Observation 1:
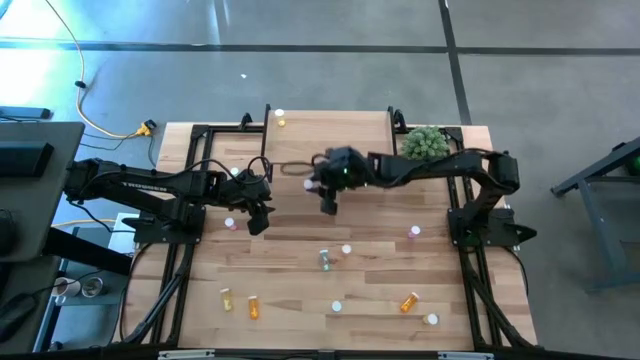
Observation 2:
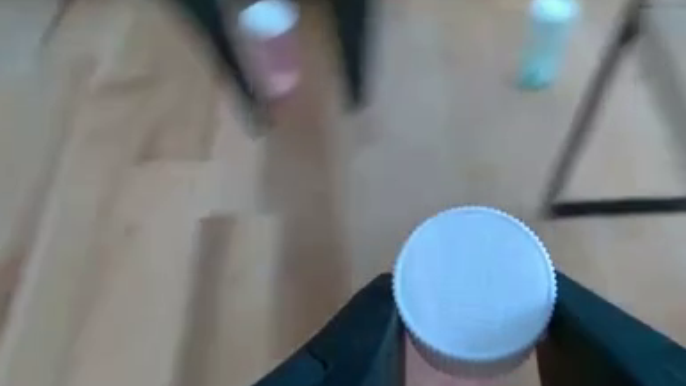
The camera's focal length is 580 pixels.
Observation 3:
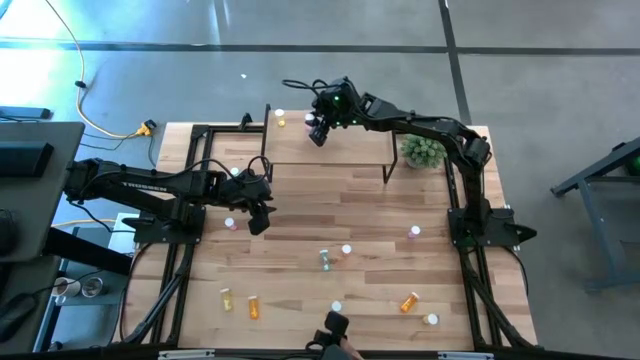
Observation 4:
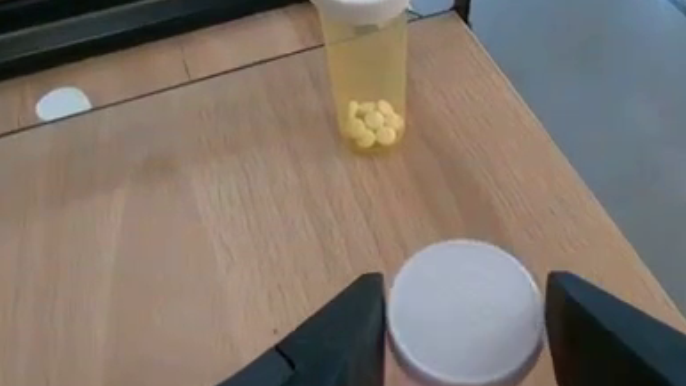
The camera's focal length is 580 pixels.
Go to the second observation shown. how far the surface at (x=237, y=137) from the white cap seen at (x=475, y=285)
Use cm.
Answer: About 30.2 cm.
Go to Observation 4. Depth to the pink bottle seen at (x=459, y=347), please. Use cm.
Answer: About 9.0 cm.
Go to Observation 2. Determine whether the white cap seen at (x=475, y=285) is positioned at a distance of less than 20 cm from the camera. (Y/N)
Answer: Y.
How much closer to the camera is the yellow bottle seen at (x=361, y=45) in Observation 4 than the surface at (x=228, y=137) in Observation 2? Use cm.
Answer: 21.5 cm.
